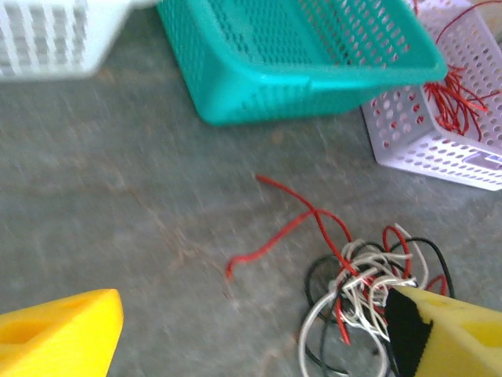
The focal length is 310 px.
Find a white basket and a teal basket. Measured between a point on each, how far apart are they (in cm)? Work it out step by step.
White basket: pixel (410, 141), depth ≈ 31.4 cm
Teal basket: pixel (300, 54), depth ≈ 38.1 cm
Gap in the image plane ≈ 15.6 cm
Depth gap = 38.1 - 31.4 = 6.7 cm
Straight-line distance = sqrt(gap in the image plane^2 + depth gap^2) = sqrt(15.6^2 + 6.7^2) = 17.0 cm
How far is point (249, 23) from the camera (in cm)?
36.0
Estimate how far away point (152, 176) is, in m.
0.235
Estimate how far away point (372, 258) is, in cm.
24.7
